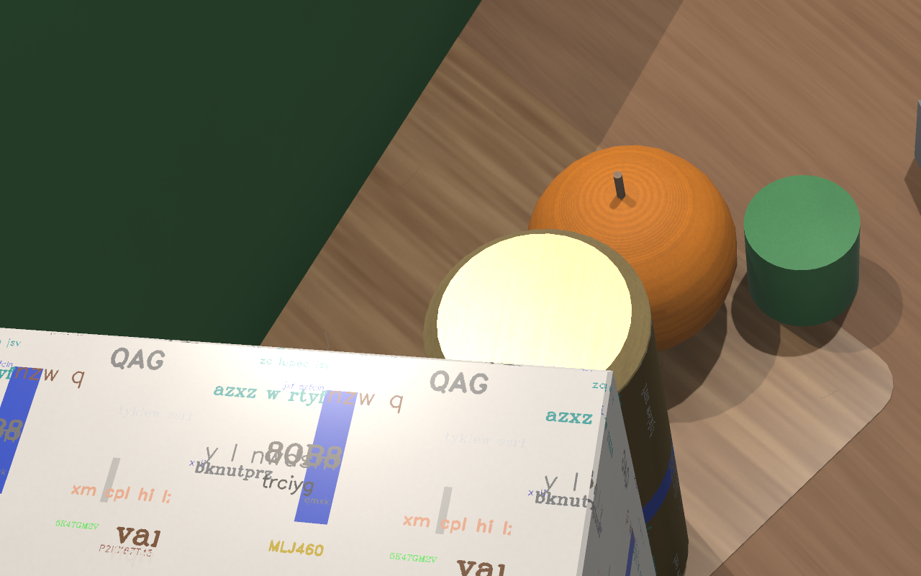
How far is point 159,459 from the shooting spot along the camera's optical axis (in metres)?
0.316

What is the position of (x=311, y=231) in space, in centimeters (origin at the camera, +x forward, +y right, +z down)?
(58.4, -4.9, -1.9)

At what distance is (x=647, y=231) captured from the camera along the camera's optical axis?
0.508 m

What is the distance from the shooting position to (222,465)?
0.313 m

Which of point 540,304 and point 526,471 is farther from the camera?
point 540,304

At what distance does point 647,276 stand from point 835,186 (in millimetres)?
70

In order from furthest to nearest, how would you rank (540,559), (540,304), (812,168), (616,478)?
(812,168)
(540,304)
(616,478)
(540,559)

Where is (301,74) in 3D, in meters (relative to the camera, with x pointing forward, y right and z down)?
(0.546, -0.049, -0.065)

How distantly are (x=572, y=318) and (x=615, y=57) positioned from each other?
0.754 feet

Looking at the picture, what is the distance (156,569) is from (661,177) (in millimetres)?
252

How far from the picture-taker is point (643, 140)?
0.596 m

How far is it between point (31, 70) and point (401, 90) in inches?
7.72

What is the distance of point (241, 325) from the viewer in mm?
564

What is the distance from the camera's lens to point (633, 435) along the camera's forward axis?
419 mm

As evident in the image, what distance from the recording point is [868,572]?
0.502 metres

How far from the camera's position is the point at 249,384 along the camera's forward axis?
32.1cm

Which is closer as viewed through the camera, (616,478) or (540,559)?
(540,559)

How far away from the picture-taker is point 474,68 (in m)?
0.625

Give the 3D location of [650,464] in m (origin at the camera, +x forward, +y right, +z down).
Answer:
(0.438, 0.047, 0.043)

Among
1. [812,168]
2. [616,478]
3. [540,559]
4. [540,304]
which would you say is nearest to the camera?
[540,559]

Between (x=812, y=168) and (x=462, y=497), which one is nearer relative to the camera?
(x=462, y=497)

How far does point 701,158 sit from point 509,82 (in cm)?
7.6

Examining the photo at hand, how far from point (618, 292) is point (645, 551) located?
6.7 centimetres
